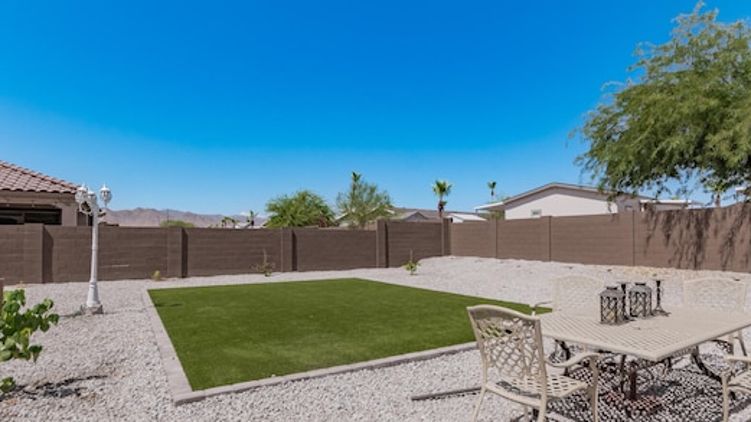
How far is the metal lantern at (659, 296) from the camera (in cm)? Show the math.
Opposite edges: (660, 279), (660, 315)
Actual span ≈ 31.9 cm
Span in pixels = 315 - 279 = 36 px
Focal length ≈ 410 px
Distance from the camera = focal length × actual span / span in pixels = 410 × 31.9 / 36 = 363.3 cm
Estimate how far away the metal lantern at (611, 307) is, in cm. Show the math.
Opposite edges: (611, 285), (611, 325)
Actual span ≈ 31.0 cm
Span in pixels = 325 - 285 = 40 px
Distance from the camera = focal length × actual span / span in pixels = 410 × 31.0 / 40 = 317.8 cm
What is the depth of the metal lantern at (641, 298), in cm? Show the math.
Opposite edges: (640, 282), (640, 317)
Actual span ≈ 29.2 cm
Span in pixels = 317 - 282 = 35 px
Distance from the camera = focal length × actual span / span in pixels = 410 × 29.2 / 35 = 342.1 cm
